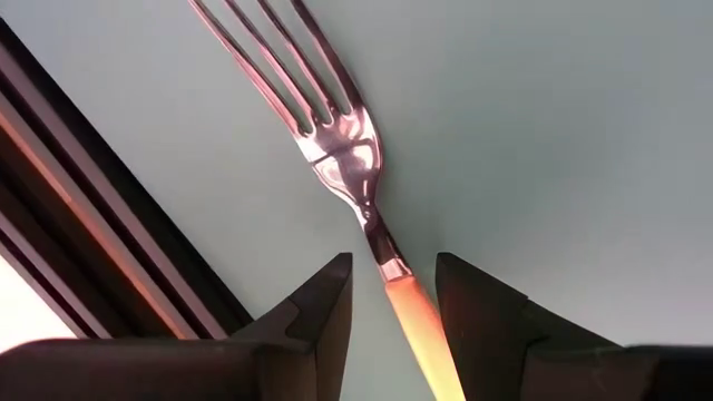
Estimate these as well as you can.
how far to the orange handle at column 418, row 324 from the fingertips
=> 1.0 inches in a straight line.
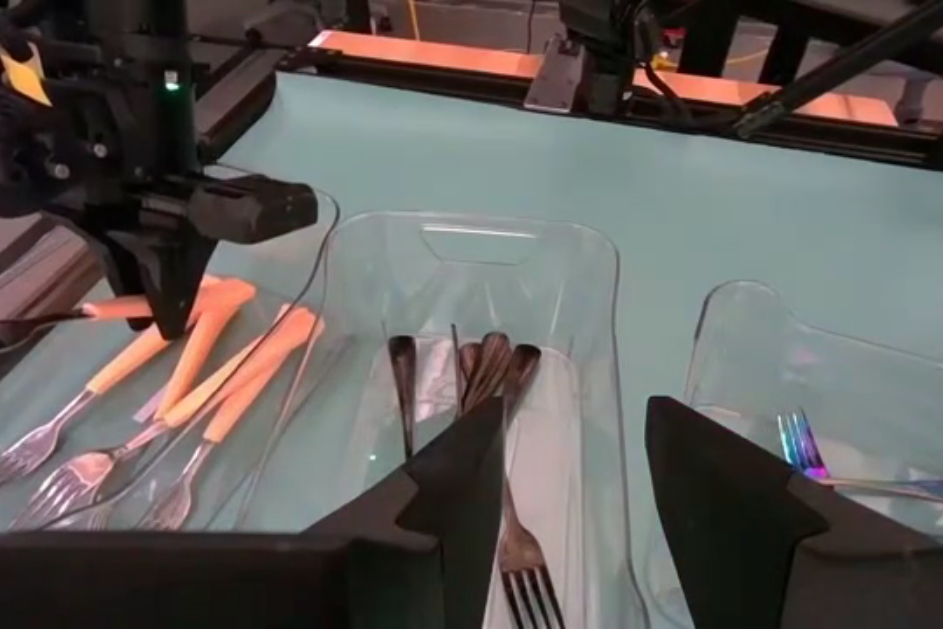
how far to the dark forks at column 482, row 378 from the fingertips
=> 11.0 inches in a straight line.
